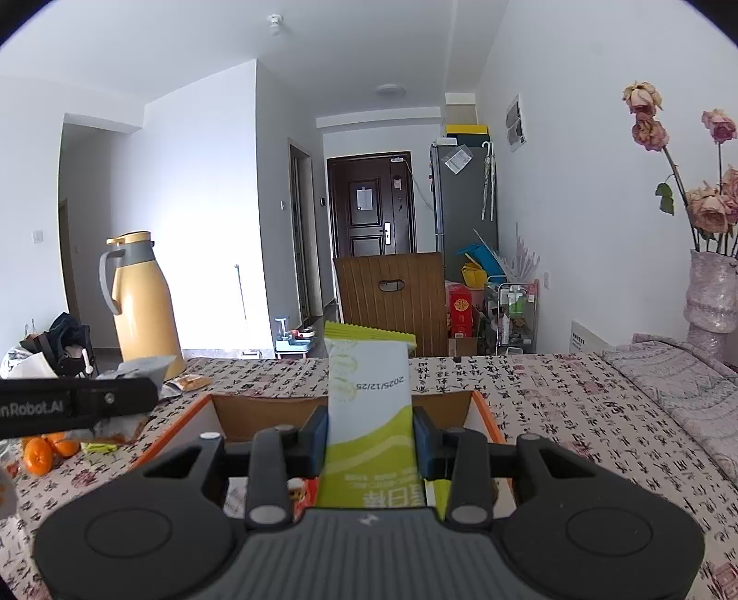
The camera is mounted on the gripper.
- What's the depth to the cardboard box near <258, 409> (m)? Format: JSON
- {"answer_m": 0.40}
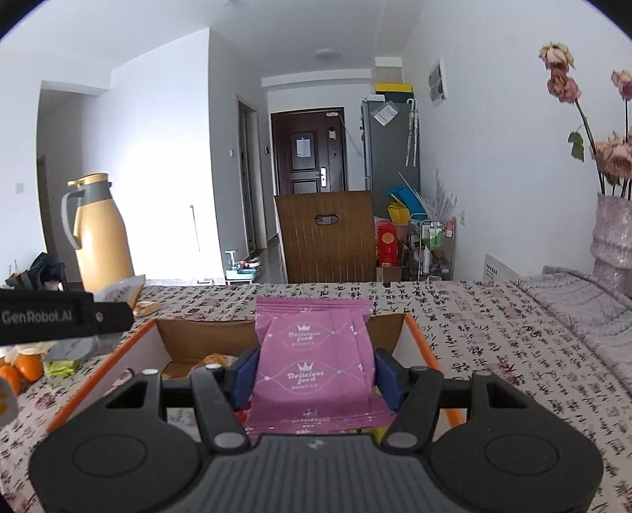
- What's the depth to the open cardboard box near <205, 334> (m)? Format: JSON
- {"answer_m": 0.35}
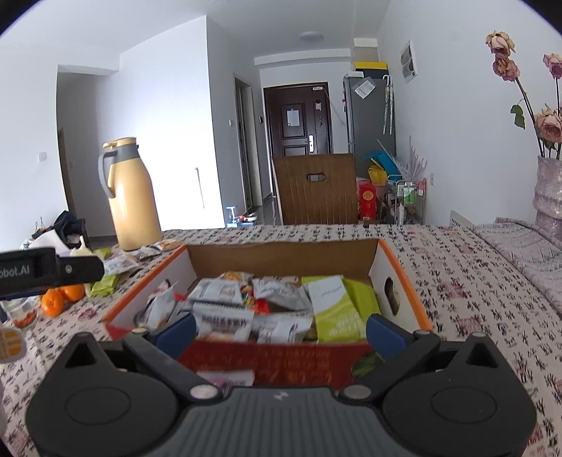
- What's the depth to the point at <441, 149> (m)? Format: JSON
- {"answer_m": 1.41}
